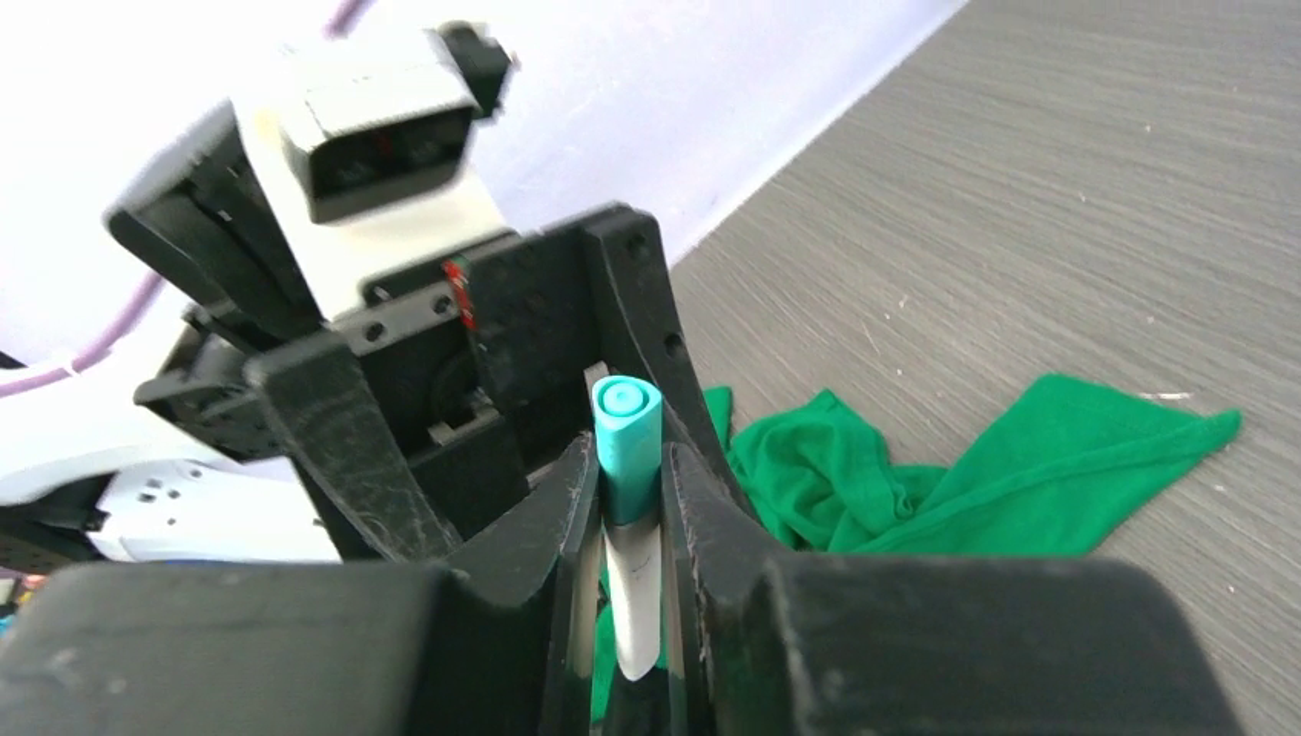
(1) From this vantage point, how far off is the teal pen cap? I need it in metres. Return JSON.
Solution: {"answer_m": 0.115}
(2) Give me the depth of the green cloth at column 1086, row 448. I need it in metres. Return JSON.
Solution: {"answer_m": 0.385}
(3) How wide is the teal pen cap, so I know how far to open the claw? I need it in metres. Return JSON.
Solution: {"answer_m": 0.011}
